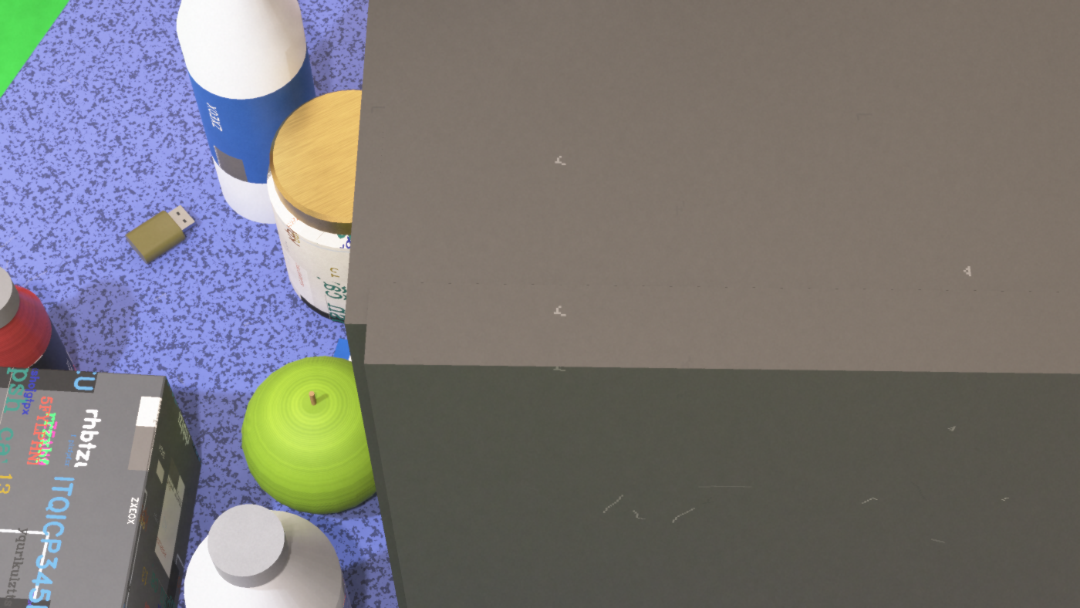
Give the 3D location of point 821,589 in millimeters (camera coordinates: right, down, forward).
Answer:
(57, 58, 340)

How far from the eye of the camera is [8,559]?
2.348ft

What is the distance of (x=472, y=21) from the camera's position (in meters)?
0.286

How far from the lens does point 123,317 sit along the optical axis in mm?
886

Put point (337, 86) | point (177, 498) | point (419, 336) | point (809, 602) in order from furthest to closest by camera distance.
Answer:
point (337, 86) → point (177, 498) → point (809, 602) → point (419, 336)

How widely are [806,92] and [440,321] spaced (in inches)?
2.92

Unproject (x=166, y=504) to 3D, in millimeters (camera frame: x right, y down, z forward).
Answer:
(-173, 92, 774)

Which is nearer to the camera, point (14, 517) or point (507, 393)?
point (507, 393)

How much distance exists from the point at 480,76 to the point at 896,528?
0.114 metres

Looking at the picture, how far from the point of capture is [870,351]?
255mm

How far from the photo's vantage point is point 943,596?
34.3cm

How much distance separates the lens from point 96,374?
29.86 inches

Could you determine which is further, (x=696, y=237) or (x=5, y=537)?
(x=5, y=537)

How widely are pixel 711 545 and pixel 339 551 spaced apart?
0.528 meters

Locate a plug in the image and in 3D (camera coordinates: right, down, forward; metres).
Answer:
[160,233], at (-0.204, -0.038, 0.900)

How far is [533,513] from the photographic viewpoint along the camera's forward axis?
30.5cm

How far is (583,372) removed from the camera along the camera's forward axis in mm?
255

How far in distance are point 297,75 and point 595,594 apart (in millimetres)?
527
